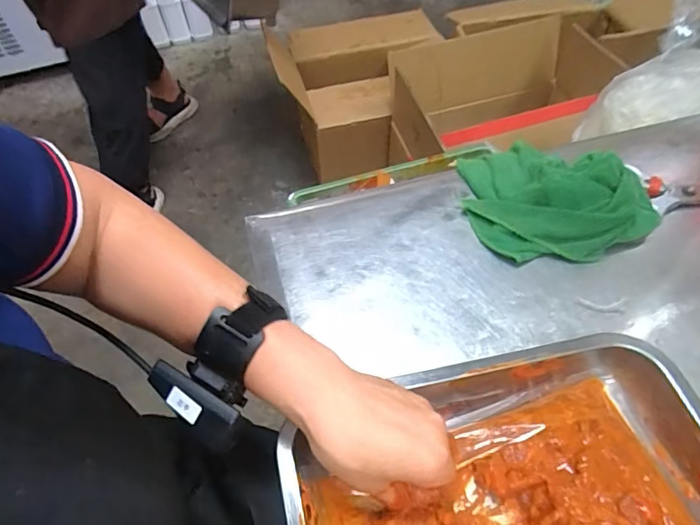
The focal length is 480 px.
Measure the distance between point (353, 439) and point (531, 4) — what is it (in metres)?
1.603

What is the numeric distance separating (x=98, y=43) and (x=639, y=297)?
3.910 ft

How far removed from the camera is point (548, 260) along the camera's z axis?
1.538 feet

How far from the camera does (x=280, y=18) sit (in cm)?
207.1

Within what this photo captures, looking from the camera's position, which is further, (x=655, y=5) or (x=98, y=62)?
(x=655, y=5)

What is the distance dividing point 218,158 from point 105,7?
59.3 cm

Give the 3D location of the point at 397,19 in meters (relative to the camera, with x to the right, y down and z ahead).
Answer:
(0.141, -0.736, 1.495)

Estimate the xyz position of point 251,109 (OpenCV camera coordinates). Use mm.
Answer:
(-379, -586, 1845)

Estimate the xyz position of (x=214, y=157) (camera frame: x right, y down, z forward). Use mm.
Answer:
(-456, -351, 1607)

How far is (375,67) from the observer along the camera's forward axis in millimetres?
1483

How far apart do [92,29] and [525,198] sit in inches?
41.73

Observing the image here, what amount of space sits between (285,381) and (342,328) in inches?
5.80

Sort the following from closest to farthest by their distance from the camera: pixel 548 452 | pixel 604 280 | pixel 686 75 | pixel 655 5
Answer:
pixel 548 452 → pixel 604 280 → pixel 686 75 → pixel 655 5

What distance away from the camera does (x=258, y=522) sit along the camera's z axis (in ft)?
1.078

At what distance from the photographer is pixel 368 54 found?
4.855 ft

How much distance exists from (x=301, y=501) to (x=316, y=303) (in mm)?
182

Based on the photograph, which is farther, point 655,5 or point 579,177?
point 655,5

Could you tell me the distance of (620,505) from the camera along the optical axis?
320 millimetres

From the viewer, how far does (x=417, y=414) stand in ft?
0.986

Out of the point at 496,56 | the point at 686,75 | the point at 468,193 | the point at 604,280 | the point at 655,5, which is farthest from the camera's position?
the point at 655,5

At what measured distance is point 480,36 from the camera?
3.944 feet

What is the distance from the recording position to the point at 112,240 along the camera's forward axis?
29.1cm

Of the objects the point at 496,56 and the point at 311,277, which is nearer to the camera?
the point at 311,277
